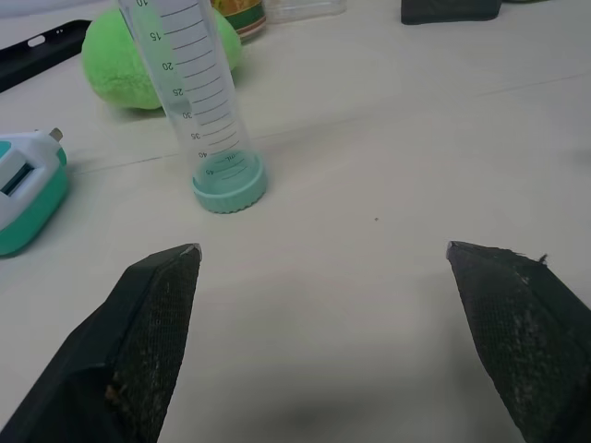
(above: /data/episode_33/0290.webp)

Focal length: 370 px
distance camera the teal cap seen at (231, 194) roughly 17.0 cm
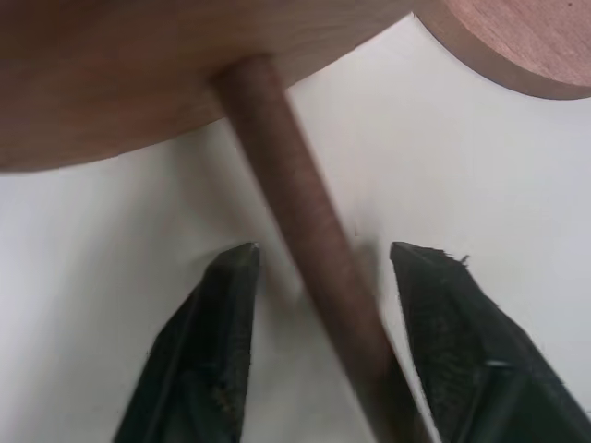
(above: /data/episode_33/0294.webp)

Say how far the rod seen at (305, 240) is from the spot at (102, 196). roughly 6.3 cm
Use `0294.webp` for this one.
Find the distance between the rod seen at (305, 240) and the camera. roughly 7.7 cm
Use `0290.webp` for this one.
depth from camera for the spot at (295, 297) roughly 12.7 cm
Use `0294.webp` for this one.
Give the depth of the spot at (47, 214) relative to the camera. roughly 10.0 cm
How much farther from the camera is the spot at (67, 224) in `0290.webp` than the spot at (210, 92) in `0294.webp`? 11.7 cm
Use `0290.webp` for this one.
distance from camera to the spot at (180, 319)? roughly 8.3 cm
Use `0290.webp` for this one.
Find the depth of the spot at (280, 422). roughly 9.6 cm
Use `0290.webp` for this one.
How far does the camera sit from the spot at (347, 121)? roughly 21.6 cm
